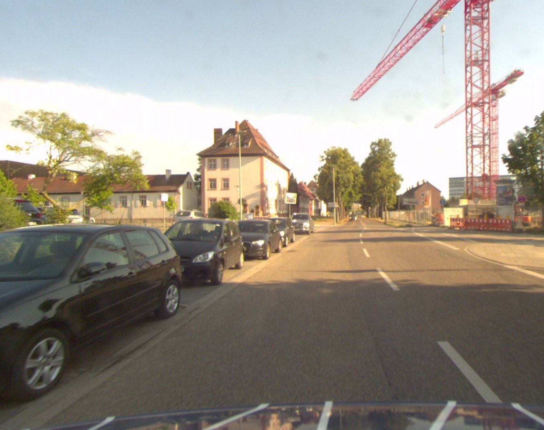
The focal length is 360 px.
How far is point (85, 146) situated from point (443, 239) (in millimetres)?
17224

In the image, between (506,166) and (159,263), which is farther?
(506,166)

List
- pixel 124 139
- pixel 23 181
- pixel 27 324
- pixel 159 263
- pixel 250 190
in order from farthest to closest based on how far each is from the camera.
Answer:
pixel 23 181 → pixel 250 190 → pixel 124 139 → pixel 159 263 → pixel 27 324

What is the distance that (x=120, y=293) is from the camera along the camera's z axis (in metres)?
4.62

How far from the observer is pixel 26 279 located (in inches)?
202

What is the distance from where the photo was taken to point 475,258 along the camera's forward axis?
1113 cm

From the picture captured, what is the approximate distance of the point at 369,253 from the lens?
14.4 metres

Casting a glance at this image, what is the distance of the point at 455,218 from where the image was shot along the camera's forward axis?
3099 cm

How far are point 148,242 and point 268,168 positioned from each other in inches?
2347

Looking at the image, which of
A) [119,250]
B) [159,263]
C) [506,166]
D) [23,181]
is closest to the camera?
[119,250]

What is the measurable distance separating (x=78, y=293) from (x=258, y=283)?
5599 millimetres

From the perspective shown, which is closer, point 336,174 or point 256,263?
point 256,263

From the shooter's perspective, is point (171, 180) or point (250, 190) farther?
point (171, 180)

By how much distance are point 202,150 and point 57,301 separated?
62.4 m

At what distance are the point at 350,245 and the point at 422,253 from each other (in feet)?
17.2

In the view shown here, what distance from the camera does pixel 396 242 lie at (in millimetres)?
18281

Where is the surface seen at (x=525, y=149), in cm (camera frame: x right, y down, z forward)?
(1954, -506, 2522)

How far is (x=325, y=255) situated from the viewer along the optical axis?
48.6ft

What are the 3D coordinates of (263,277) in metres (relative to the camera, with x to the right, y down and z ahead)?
(-0.14, 1.72, 10.18)

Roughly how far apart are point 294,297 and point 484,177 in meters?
36.1

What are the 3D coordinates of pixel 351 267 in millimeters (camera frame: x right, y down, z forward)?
(2559, 1629, 11113)

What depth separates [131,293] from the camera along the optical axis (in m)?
4.79

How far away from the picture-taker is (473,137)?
117 feet
